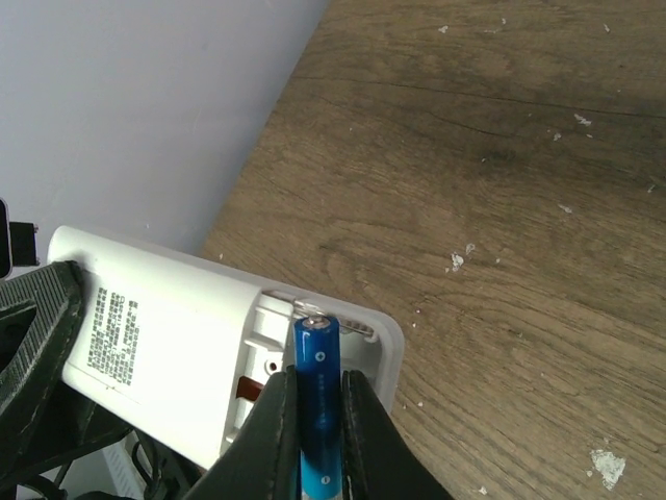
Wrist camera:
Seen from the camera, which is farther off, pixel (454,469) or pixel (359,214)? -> pixel (359,214)
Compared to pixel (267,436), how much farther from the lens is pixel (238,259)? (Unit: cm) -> 44.5
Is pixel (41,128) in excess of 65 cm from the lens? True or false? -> False.
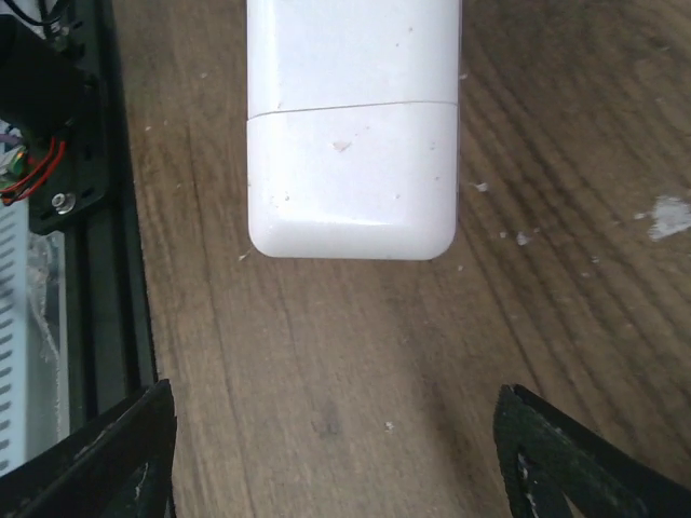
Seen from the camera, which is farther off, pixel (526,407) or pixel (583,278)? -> pixel (583,278)
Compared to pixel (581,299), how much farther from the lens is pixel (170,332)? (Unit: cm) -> 6.1
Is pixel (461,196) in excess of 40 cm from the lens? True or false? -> False.
